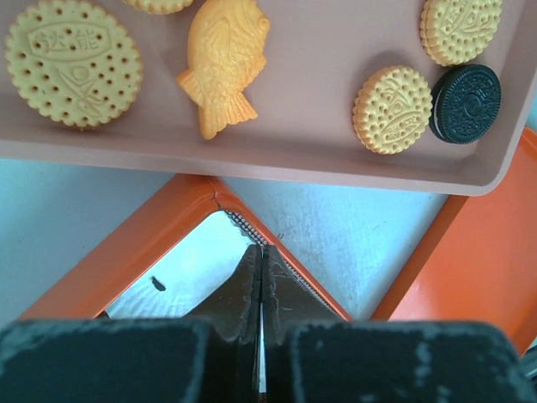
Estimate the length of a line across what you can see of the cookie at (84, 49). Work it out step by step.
Real size ≈ 4.7 cm
Endpoints: (29, 105), (115, 19)
Size in pixels = sqrt((115 - 29)^2 + (105 - 19)^2) = 122 px
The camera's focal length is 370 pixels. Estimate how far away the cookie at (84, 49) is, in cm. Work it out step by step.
Distance = focal length * real size / size in pixels = 370 * 4.7 / 122 = 14.3 cm
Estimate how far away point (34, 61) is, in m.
0.138
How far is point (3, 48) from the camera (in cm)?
14.2
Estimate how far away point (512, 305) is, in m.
0.363
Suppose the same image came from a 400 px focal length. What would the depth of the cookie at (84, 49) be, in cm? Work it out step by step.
Distance = focal length * real size / size in pixels = 400 * 4.7 / 122 = 15.4 cm
